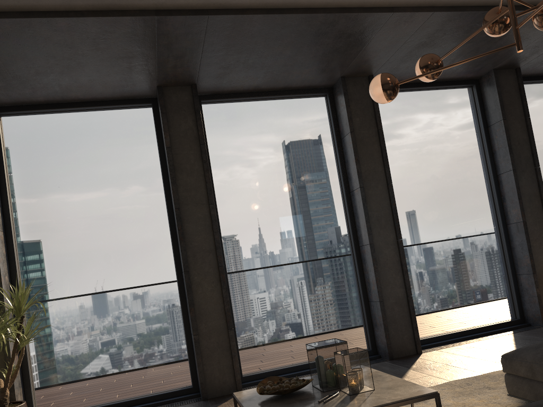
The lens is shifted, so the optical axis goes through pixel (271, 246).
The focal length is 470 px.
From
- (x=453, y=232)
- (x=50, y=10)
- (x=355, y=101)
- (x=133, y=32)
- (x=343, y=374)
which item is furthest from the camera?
(x=453, y=232)

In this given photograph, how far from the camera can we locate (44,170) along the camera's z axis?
447cm

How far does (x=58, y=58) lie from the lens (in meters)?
3.73

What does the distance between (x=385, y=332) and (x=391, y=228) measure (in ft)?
3.55

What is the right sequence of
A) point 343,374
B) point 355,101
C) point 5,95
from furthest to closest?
1. point 355,101
2. point 5,95
3. point 343,374

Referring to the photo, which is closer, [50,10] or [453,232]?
[50,10]

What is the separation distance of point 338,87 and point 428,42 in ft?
3.25

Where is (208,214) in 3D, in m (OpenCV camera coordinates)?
(-0.61, -0.30, 4.52)

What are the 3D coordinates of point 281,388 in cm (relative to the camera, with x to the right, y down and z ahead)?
(6, 85, 280)

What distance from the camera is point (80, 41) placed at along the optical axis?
11.6 ft

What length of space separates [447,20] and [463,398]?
317cm

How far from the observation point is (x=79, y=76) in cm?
407

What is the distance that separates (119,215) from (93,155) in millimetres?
645

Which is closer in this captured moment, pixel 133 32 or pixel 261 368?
pixel 133 32

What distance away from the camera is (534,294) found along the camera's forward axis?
5293 millimetres

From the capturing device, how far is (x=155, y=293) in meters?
4.59

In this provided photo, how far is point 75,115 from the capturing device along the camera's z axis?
4583mm

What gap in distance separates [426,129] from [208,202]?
2772 millimetres

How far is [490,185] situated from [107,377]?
4.76 metres

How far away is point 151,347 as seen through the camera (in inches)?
178

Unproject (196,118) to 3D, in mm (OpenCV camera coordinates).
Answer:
(-725, -1241, 4556)

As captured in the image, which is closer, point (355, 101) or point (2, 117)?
point (2, 117)

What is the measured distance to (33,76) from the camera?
3944 mm
